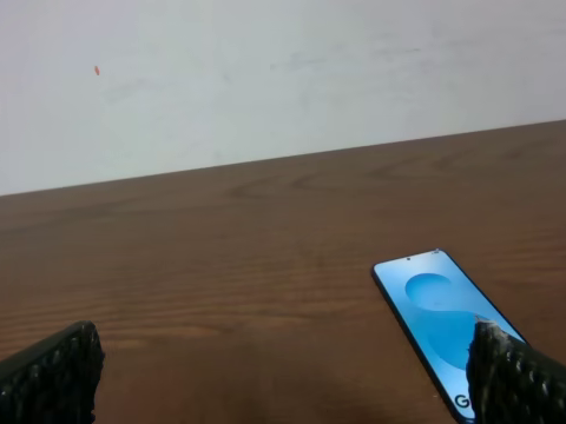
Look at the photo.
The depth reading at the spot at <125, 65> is 0.533 m.
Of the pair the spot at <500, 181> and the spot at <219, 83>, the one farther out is the spot at <219, 83>.
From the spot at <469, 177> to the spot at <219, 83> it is 0.368 m.
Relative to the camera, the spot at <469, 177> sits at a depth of 0.492 m.
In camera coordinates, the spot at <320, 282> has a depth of 0.357 m.
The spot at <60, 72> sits 0.532 m from the camera.
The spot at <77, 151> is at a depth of 0.586 m.
